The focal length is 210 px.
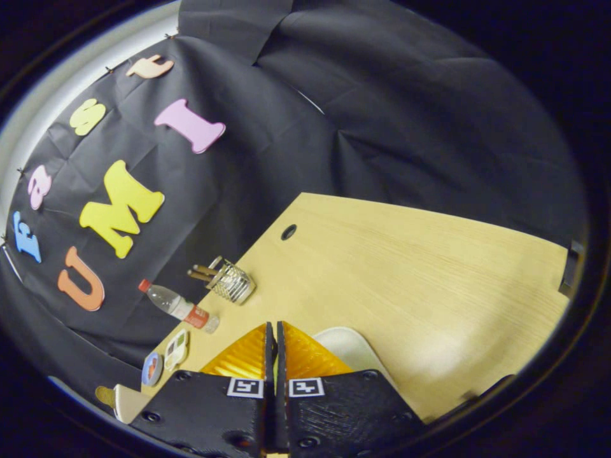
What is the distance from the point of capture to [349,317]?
9.71 inches

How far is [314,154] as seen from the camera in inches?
32.26

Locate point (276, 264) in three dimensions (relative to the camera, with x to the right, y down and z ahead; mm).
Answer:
(-67, 95, 473)

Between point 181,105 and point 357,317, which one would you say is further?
point 181,105

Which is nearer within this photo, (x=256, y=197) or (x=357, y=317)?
(x=357, y=317)

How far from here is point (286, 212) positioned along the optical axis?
2.184 feet

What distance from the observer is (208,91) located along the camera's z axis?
1.923 ft

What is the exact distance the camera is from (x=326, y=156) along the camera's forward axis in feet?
2.75

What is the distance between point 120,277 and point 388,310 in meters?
0.95

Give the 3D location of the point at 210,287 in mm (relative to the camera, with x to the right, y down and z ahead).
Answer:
(-204, 146, 395)

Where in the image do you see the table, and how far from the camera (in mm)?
[412,267], 240 mm

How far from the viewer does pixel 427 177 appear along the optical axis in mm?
669

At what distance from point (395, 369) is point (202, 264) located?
0.78 meters

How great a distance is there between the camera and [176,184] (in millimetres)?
645

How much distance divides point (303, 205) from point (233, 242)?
356 millimetres

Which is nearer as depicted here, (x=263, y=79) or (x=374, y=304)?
(x=374, y=304)

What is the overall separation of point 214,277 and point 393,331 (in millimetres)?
363

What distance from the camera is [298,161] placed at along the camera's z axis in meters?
0.81
